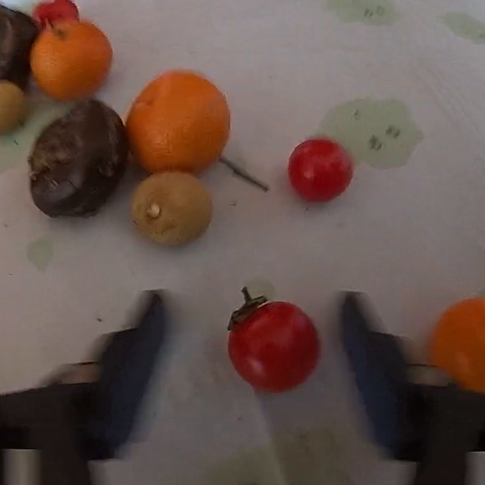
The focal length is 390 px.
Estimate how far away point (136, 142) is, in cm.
13.7
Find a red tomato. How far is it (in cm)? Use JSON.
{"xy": [273, 344], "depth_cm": 10.8}
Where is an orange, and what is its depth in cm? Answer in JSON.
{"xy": [178, 122], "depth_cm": 13.8}
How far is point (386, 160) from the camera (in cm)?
18.1
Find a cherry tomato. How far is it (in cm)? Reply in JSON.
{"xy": [319, 164], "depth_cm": 14.7}
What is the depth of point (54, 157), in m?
0.12
